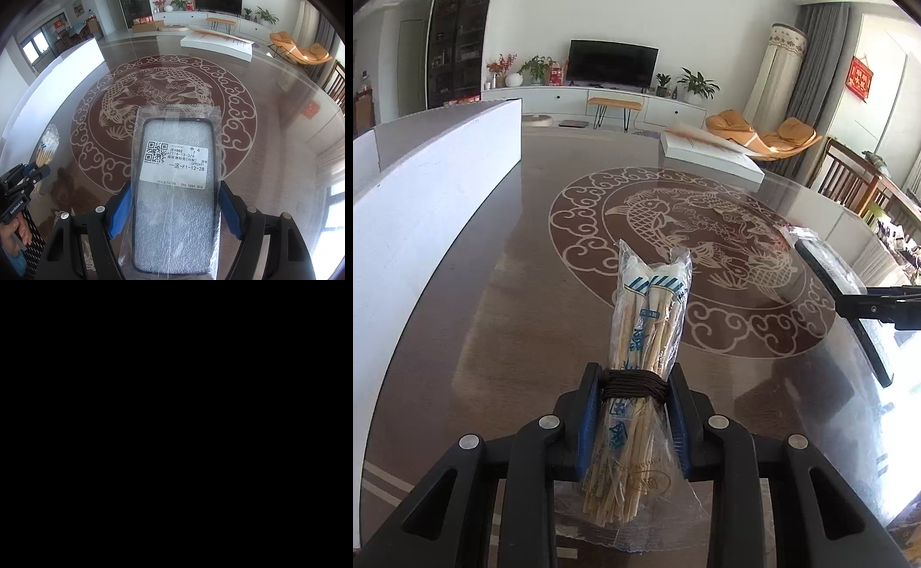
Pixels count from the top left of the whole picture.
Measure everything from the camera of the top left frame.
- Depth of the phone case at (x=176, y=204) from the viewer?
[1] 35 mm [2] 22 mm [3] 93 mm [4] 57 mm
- 3
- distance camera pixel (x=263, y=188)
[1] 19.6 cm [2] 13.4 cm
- 2
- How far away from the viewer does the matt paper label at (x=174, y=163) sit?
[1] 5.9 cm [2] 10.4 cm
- 2
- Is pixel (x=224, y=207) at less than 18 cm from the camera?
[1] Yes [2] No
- 1
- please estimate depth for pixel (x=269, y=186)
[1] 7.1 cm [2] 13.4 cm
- 2
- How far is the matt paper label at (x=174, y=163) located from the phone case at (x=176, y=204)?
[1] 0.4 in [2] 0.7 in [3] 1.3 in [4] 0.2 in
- 3
